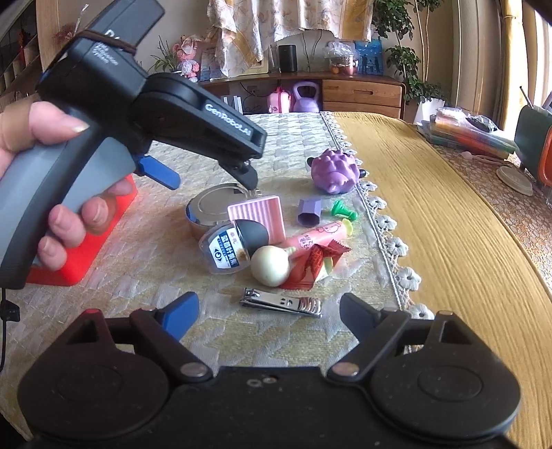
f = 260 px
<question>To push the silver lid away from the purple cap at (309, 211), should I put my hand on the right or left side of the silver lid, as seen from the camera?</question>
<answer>right</answer>
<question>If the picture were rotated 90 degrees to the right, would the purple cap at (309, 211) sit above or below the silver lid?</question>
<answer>below</answer>
